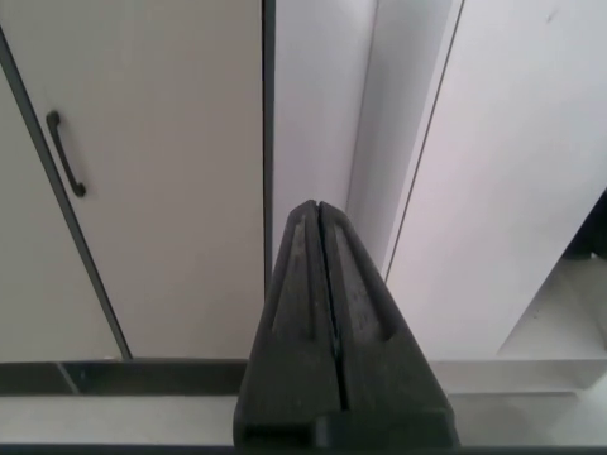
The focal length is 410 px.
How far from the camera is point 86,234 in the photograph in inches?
18.60

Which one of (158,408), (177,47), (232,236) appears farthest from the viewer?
(158,408)

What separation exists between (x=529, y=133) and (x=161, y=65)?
354mm

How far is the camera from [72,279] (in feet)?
1.692

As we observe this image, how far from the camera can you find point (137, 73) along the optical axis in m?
0.363

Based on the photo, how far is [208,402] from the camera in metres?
0.722

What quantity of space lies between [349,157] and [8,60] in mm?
490

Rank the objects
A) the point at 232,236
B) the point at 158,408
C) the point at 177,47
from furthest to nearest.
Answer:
the point at 158,408
the point at 232,236
the point at 177,47

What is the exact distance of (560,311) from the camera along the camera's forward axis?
2.492ft

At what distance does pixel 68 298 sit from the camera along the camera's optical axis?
21.16 inches

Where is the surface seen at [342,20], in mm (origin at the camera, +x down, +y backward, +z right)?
(-281, -566, 52)

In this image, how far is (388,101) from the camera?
507mm

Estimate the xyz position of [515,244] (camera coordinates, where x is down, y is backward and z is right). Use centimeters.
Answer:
(2.1, -51.5, 25.8)

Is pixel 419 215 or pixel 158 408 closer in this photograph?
pixel 419 215

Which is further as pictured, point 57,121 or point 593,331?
point 593,331

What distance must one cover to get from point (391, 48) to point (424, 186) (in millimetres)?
178

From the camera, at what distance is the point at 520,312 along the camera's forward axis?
0.610 m

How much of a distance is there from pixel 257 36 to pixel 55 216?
11.84 inches

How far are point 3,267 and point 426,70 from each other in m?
0.535

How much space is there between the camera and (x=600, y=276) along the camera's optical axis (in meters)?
0.733

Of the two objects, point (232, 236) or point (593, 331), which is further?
point (593, 331)

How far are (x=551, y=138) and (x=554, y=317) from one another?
0.460 m

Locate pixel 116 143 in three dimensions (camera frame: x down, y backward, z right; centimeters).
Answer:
(-8.4, -40.3, -18.6)
